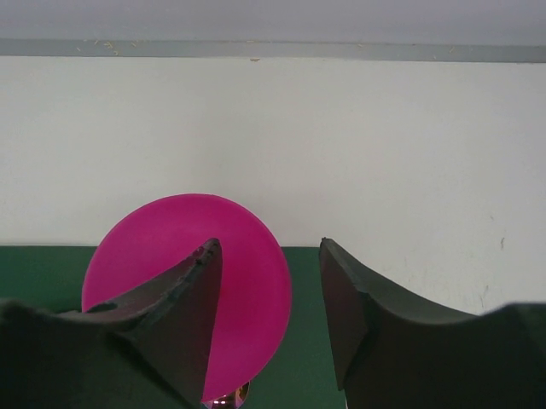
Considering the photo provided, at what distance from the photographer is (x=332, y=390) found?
0.278m

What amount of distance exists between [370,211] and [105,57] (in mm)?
317

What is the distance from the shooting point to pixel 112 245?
0.456ft

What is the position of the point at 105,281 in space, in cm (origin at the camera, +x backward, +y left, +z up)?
(-13.6, 7.0, -3.1)

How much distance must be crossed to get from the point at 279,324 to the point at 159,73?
0.303 metres

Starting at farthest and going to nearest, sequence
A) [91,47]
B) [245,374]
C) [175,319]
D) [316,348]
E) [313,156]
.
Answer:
[91,47] → [313,156] → [316,348] → [245,374] → [175,319]

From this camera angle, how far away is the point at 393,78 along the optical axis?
360mm

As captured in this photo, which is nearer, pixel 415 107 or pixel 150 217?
pixel 150 217

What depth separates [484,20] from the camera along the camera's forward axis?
359mm

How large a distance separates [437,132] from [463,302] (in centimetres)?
17.2

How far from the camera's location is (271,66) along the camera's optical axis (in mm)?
355

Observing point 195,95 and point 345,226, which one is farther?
point 195,95

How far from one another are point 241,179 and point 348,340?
0.239 meters

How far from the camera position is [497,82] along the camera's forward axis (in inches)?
14.43

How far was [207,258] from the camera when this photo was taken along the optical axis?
0.118 m

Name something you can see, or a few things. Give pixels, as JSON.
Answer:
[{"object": "cup", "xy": [228, 400]}]

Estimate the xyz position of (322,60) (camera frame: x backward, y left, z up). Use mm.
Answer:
(-365, -54, 162)

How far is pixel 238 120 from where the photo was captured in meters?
0.336
